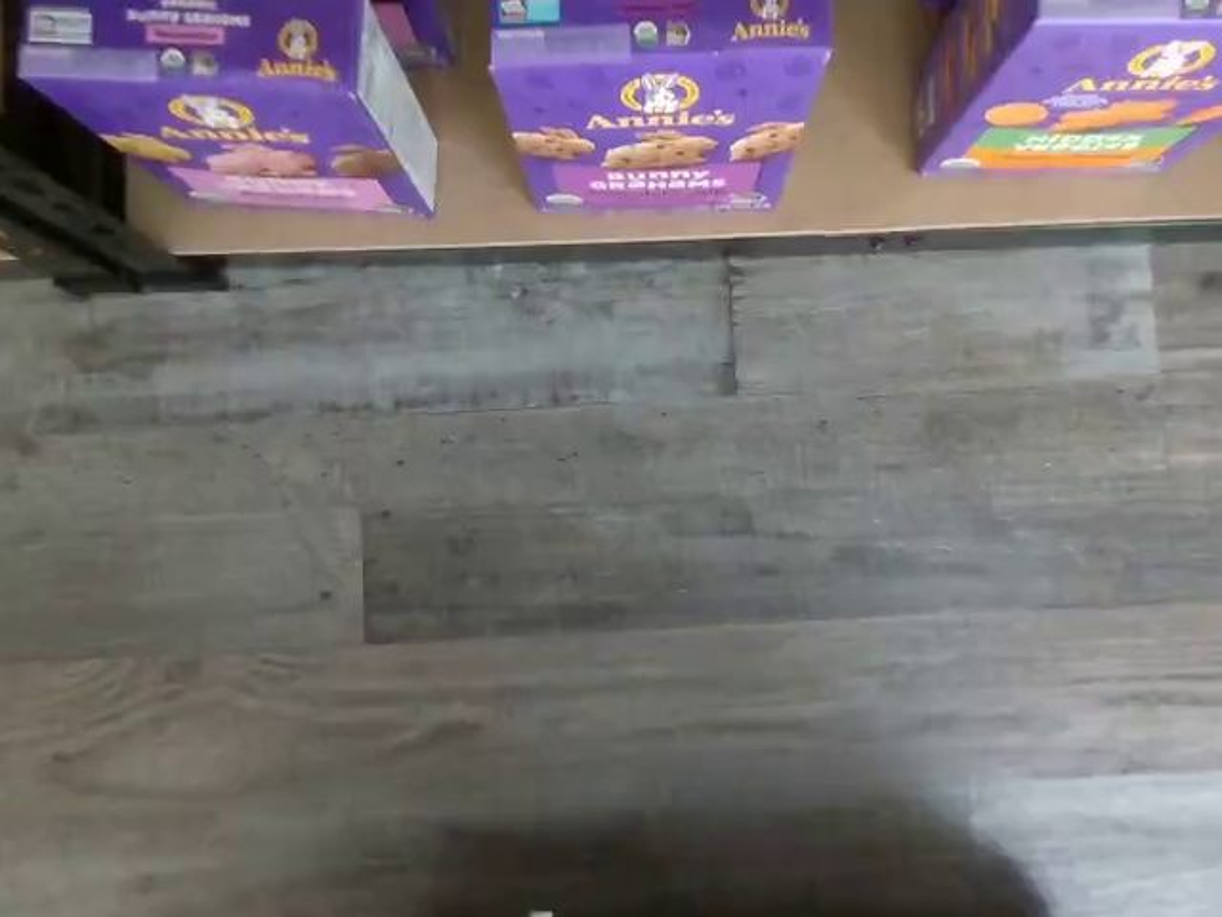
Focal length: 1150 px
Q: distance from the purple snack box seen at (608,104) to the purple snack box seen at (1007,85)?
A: ~18.5 centimeters.
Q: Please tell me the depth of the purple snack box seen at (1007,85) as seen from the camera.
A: ~53.2 centimeters.
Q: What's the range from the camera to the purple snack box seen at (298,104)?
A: ~48.6 centimeters.
